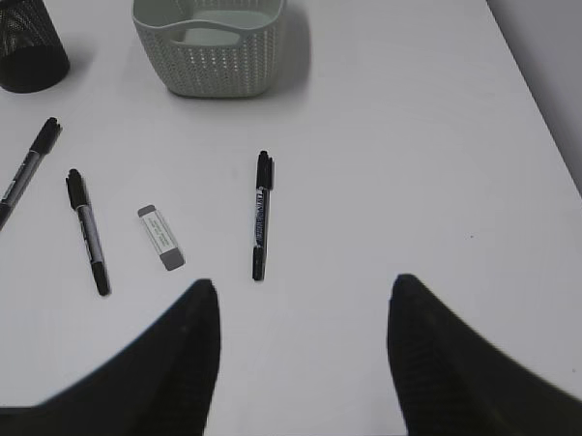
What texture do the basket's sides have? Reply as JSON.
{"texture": "perforated"}
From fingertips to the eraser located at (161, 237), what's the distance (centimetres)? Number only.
29
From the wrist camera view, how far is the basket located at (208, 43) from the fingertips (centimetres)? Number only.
40
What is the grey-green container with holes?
It is a basket.
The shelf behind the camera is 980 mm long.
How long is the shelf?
The shelf is 980 mm long.
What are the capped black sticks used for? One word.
Writing
